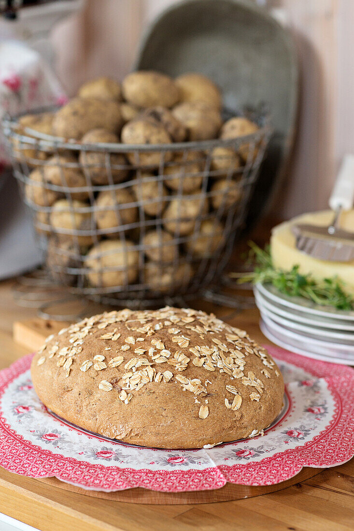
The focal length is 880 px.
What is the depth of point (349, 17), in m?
1.277
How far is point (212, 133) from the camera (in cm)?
108.6
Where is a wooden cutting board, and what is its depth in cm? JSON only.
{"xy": [138, 495], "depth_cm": 75.6}
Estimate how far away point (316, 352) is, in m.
0.983
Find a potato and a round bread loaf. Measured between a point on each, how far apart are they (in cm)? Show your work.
Potato: at (86, 117), depth ≈ 104.6 cm
Round bread loaf: at (158, 379), depth ≈ 81.0 cm
Gap in the image plane ≈ 29.6 cm
Depth gap = 104.6 − 81.0 = 23.6 cm
Straight-line distance = √(gap in the image plane² + depth gap²) = √(29.6² + 23.6²) = 37.9 cm
